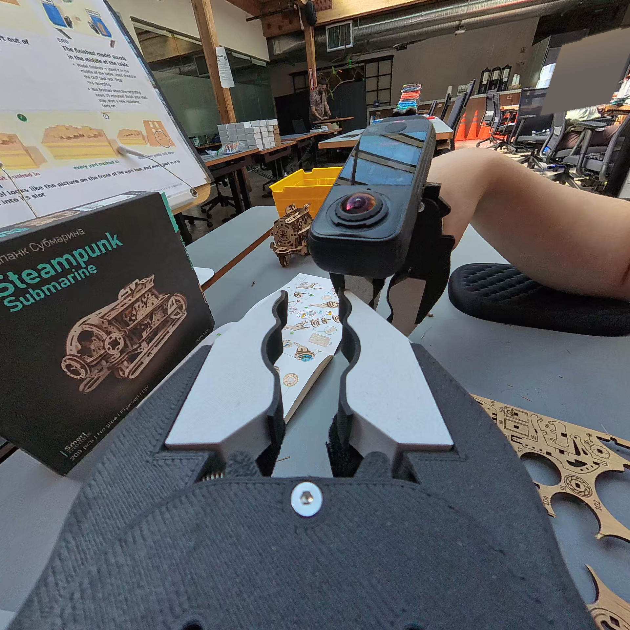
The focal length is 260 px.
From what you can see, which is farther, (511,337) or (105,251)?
(511,337)

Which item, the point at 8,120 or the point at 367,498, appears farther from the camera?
the point at 8,120

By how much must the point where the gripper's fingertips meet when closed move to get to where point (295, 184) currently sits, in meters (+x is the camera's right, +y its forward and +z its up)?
(-0.050, 0.526, 0.320)

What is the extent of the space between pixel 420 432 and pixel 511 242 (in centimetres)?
28.9

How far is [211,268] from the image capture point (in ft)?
1.655

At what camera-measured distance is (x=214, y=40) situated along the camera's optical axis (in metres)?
3.473

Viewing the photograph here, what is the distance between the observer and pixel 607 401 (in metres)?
0.224

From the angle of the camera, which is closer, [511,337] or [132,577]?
[132,577]

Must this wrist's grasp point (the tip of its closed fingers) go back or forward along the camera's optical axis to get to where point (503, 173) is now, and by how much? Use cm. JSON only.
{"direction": "forward", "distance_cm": 7.1}

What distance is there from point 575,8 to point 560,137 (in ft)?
16.070

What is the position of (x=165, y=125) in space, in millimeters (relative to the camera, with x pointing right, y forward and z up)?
(-219, 388, 278)

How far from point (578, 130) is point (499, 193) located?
3.706 metres

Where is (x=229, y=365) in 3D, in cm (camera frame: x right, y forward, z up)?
(-2.8, 8.5, -1.6)

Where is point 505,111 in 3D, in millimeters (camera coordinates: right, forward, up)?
(3481, 4839, 3728)

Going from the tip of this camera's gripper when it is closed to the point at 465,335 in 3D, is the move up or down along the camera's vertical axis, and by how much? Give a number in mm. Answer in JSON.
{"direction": "down", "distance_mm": 38}

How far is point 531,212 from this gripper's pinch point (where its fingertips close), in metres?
0.235

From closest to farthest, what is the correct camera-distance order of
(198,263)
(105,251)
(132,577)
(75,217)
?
1. (132,577)
2. (75,217)
3. (105,251)
4. (198,263)

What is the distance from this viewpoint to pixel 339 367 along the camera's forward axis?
280mm

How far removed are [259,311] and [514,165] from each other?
10.15 inches

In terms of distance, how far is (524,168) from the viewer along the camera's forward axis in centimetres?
23.1

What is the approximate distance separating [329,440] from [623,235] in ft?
1.104

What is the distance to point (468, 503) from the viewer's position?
5.3 cm

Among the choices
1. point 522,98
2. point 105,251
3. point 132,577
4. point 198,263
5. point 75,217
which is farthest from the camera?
point 522,98

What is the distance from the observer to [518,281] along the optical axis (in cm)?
34.5

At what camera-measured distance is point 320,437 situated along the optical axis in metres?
0.221

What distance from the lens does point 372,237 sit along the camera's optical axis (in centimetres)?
10.7

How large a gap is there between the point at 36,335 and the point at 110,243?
0.271ft
